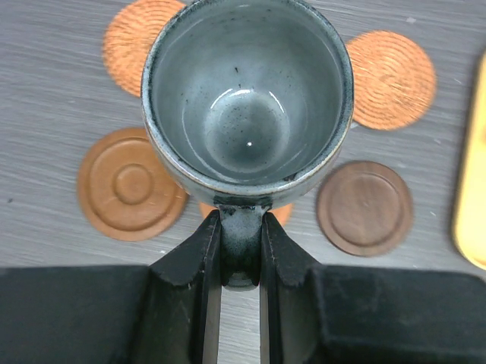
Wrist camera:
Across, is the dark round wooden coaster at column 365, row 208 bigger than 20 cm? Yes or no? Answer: no
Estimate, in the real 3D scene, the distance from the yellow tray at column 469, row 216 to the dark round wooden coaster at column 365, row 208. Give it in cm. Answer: 9.8
